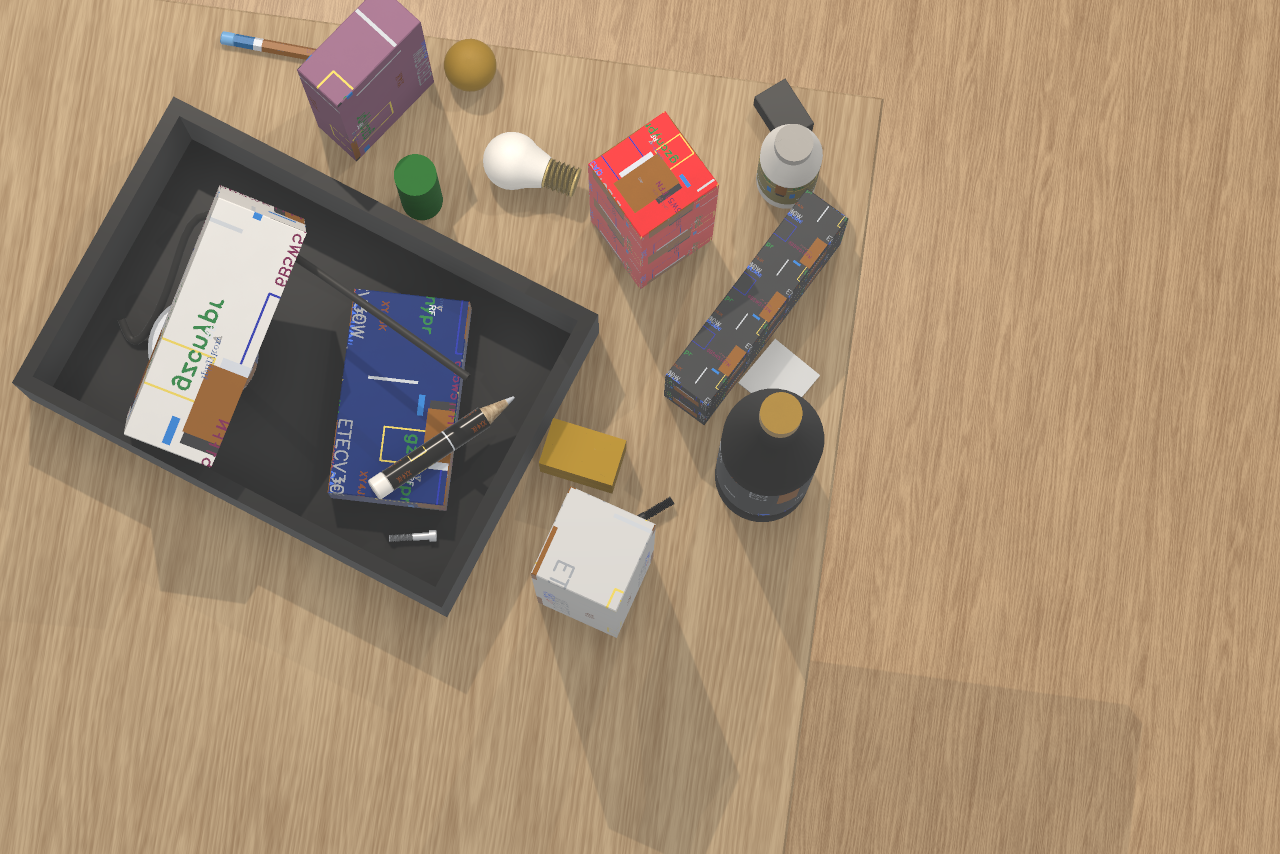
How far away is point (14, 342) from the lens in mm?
2473

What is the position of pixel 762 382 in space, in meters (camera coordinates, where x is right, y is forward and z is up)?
(0.099, 2.468, 0.036)

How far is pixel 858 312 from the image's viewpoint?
3.35 metres

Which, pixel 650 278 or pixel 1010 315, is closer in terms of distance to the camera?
pixel 650 278

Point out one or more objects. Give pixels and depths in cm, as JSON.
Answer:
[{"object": "box", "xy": [367, 74], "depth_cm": 233.6}]

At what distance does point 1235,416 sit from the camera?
10.922ft

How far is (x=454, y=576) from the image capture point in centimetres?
236.9

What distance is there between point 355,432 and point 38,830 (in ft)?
1.31

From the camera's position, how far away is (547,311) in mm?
2431

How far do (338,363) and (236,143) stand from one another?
0.19 metres

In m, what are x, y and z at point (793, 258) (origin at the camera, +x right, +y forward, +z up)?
(0.120, 2.392, 0.131)

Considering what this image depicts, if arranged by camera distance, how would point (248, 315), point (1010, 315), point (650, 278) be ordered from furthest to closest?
1. point (1010, 315)
2. point (650, 278)
3. point (248, 315)

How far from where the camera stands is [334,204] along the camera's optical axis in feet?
8.05

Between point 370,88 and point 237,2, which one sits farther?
point 237,2

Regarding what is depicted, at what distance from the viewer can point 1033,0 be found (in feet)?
11.16

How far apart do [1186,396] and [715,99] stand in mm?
1007

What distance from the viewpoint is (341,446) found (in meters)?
2.42

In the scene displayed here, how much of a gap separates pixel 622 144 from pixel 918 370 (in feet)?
3.56
